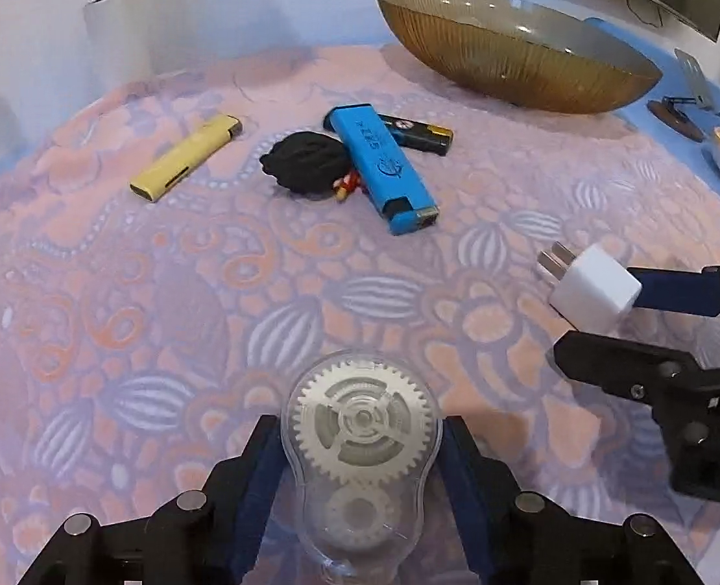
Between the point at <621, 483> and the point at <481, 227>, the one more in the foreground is the point at <621, 483>.
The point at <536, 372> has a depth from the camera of 0.137 m.
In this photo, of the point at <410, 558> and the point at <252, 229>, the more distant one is the point at <252, 229>.
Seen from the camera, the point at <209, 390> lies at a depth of 0.130 m.
